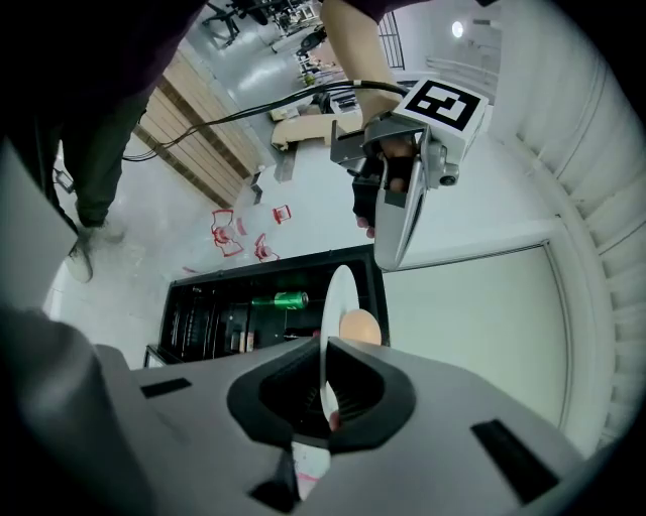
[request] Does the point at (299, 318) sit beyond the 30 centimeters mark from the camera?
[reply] yes
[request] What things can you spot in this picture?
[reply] Grippers, a black container, a green can, a thin white object, cables, wooden planks, a person
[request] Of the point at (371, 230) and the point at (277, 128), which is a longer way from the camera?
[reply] The point at (277, 128) is more distant.
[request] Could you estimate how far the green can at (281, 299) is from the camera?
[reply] That's 54 centimeters.
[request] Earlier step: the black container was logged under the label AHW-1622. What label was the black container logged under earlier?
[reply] It was logged under the label AHW-1622.
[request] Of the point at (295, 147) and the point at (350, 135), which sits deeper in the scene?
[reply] The point at (295, 147) is the farther one.
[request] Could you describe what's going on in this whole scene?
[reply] A gripper in the foreground holds a thin white object above a work area with a black open container that has a green can in it. A person in dark clothing stands nearby, with a hand at another gripper-like device that carries a black-and-white square marker. Wooden planks, cables and a bright room with pale walls can be seen in the background.
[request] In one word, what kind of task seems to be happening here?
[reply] Handling
